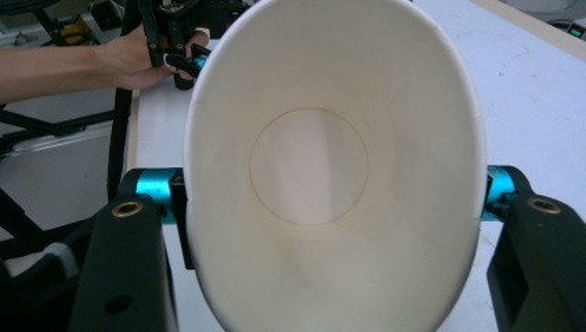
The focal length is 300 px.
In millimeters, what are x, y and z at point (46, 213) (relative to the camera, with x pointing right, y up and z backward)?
(-942, -184, -1140)

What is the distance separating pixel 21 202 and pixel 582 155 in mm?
1635

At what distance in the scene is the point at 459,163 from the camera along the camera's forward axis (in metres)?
0.075

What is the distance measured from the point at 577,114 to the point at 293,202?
32.8cm

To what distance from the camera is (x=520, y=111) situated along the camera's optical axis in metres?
0.294

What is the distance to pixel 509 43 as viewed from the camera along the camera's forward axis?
37.0 cm

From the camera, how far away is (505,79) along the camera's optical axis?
32.8 centimetres

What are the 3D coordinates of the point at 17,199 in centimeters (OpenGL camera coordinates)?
(-111.2, -13.9, -120.5)

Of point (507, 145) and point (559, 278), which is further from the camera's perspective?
point (507, 145)

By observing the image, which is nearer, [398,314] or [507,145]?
[398,314]

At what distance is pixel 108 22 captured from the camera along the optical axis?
7.191ft

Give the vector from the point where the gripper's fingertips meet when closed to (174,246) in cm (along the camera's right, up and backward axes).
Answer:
(-10.3, -5.9, -12.8)

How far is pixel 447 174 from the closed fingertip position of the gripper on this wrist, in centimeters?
4.7

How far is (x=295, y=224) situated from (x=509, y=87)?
0.329m

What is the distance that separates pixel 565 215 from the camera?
0.061 m

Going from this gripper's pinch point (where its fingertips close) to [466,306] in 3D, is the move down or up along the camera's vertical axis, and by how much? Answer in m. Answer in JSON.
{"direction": "down", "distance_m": 0.084}

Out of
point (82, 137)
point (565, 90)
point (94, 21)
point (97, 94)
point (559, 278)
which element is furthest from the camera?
point (94, 21)

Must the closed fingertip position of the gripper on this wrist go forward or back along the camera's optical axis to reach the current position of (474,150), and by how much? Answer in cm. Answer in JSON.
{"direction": "back", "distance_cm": 4.1}

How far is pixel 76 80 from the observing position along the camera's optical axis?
0.333 metres

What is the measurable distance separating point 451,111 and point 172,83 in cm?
39.0

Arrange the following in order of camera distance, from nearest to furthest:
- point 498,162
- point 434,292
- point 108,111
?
point 434,292, point 498,162, point 108,111

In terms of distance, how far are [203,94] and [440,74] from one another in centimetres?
5.7

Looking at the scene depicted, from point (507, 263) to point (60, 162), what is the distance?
166.1 cm

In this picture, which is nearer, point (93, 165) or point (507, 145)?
point (507, 145)

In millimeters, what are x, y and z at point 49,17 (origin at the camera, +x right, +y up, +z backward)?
(-1447, 881, -1774)

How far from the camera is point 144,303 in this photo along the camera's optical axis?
4.5 cm

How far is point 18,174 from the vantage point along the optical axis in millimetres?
1299
